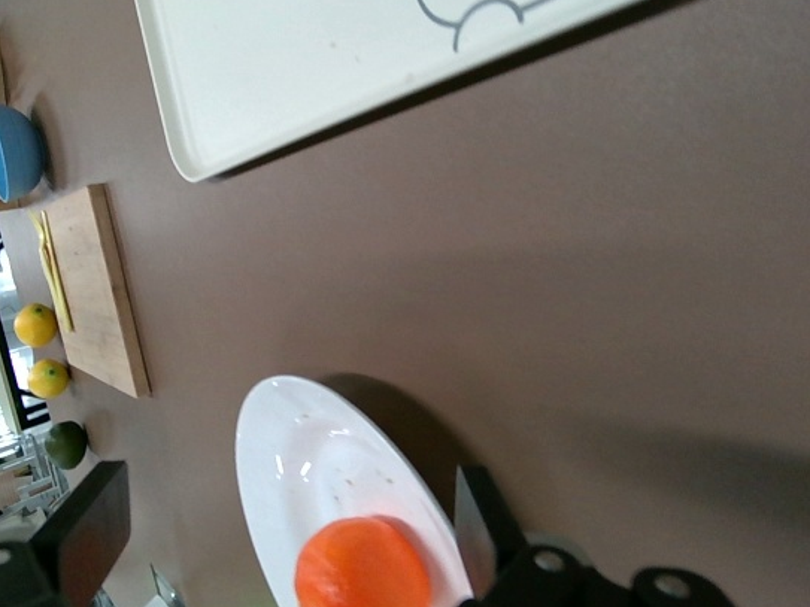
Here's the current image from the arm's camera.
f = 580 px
Question: Work out how far left or right the orange located at (360, 571) is from the claw.
Answer: Just about 2.3 cm right.

Question: How far apart are the jaw tips and the plate located at (318, 467)?
Answer: 21.1 cm, roughly.

Question: Gripper-frame vertical error to the orange located at (360, 571)?
Answer: About 10.2 cm down.

